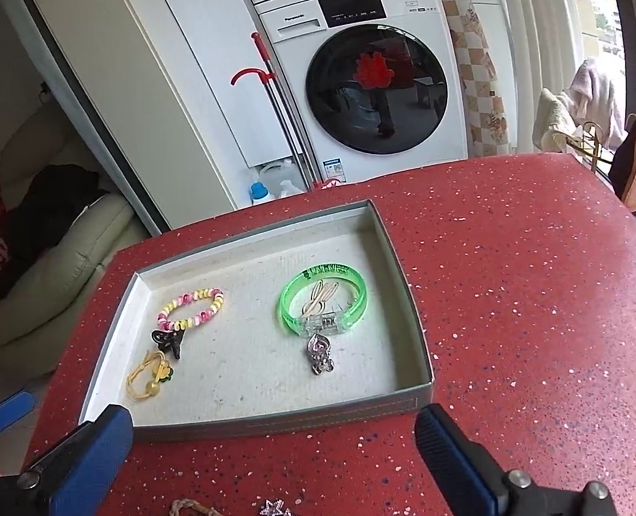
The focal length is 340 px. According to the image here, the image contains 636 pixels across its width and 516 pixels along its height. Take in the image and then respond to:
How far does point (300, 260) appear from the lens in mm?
346

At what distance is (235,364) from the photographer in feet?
0.865

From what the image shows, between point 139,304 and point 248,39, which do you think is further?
point 248,39

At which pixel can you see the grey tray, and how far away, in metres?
(151, 434), 0.207 metres

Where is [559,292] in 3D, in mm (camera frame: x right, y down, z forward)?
(211, 19, 235)

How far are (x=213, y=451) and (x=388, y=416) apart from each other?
13.1cm

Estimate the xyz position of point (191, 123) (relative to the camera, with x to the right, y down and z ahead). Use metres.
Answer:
(-0.344, -0.398, 0.862)

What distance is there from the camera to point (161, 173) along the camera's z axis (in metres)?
0.959

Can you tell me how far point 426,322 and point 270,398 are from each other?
13.5 cm

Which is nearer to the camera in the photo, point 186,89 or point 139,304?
point 139,304

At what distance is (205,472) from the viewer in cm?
19.8

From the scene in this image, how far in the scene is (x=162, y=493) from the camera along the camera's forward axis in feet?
0.615

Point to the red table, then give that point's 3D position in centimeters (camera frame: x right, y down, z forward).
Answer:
[527,322], at (16.8, 4.3, 22.5)

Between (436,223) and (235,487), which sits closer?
(235,487)

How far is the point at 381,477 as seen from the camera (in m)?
0.172

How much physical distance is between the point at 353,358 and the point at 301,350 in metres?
0.043

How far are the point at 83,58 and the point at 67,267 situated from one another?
63.8 cm

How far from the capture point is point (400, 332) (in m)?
0.247

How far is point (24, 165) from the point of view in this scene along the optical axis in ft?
3.548
